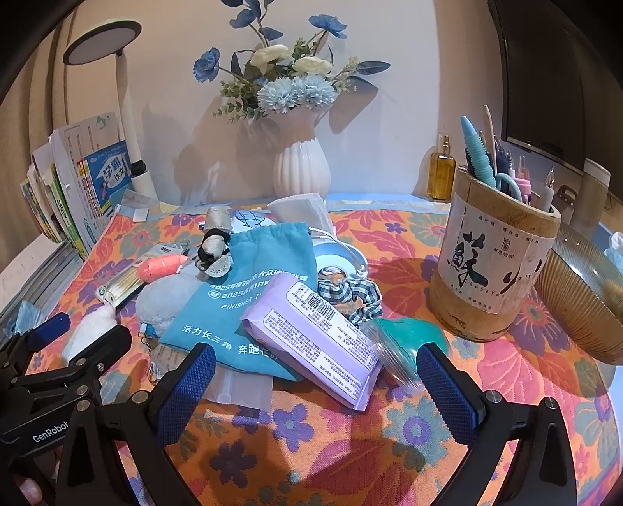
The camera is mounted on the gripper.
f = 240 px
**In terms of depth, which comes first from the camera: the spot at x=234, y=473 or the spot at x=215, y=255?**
The spot at x=234, y=473.

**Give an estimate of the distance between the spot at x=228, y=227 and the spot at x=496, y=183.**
About 21.2 centimetres.

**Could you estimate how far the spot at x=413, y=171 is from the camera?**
About 42.2 centimetres.

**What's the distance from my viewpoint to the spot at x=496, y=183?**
About 12.2 centimetres.

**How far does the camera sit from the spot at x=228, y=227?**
About 19.2 centimetres.

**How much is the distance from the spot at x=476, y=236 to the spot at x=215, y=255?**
About 18.8 centimetres.

